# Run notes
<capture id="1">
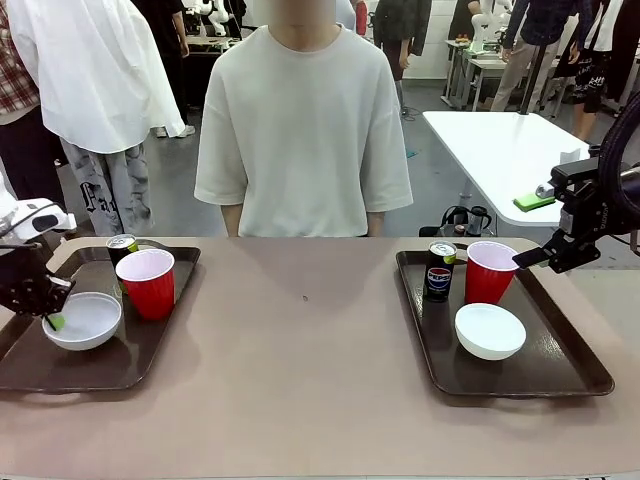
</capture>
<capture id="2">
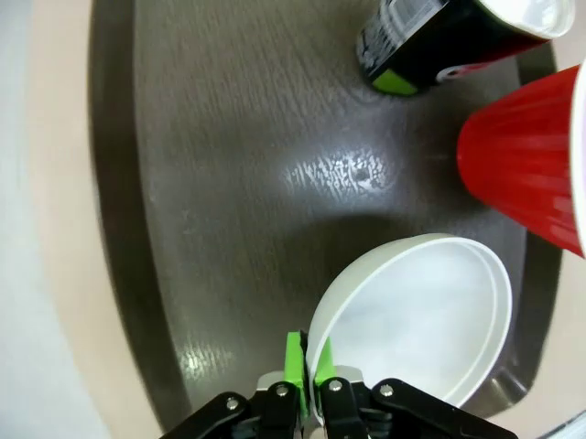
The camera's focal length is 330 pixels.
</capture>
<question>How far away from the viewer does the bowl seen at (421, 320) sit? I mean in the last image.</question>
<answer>0.164 m</answer>
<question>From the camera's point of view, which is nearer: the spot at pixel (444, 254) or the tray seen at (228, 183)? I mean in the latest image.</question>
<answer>the spot at pixel (444, 254)</answer>
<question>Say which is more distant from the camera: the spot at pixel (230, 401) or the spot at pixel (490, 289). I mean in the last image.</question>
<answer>the spot at pixel (490, 289)</answer>
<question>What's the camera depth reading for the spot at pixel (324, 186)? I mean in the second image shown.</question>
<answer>0.184 m</answer>
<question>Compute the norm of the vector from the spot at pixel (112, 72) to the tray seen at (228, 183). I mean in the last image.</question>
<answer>0.095 m</answer>
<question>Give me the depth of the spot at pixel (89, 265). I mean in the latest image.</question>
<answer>0.178 m</answer>
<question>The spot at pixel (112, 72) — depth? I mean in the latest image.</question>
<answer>0.157 m</answer>
